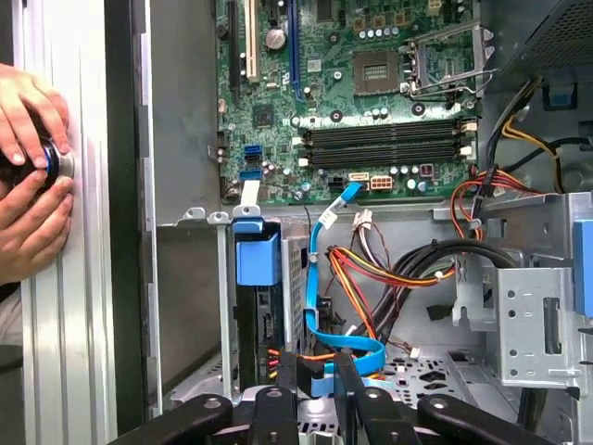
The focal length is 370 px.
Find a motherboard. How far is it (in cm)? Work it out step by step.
Position in the image: (340, 92)
Opposite edges: (218, 102), (478, 102)
Apparent size = 478 - 218 = 260 px
True size ≈ 24.5 cm
Depth = focal length * true size / apparent size = 370 * 24.5 / 260 = 34.9 cm
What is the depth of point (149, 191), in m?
0.222
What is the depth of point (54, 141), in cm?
40.5
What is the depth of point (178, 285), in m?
0.291
